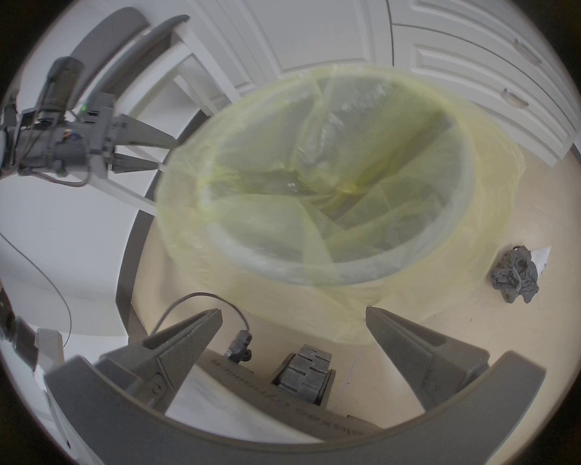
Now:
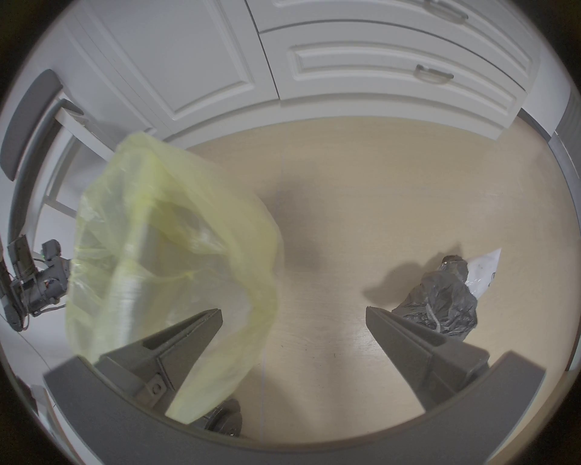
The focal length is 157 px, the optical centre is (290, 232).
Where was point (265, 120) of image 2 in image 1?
hidden
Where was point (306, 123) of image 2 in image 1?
hidden
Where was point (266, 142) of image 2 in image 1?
hidden
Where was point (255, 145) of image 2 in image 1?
hidden
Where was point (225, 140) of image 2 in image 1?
hidden
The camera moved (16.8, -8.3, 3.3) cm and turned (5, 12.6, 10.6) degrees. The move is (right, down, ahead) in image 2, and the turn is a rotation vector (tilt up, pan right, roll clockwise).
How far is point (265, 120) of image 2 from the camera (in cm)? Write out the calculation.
Match in image 1: hidden, so can't triangulate
Depth ≈ 41.7 cm
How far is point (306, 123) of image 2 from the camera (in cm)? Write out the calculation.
Match in image 1: hidden, so can't triangulate
Depth ≈ 40.5 cm
